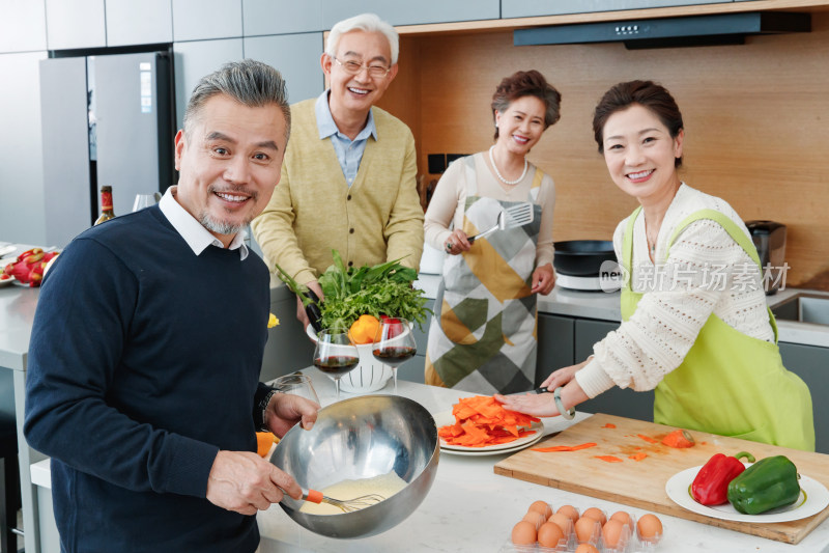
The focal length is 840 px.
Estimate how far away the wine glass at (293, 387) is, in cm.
137.9
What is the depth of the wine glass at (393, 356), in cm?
169.6
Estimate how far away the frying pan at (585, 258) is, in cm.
300.8
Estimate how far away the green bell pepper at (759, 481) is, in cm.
127.1
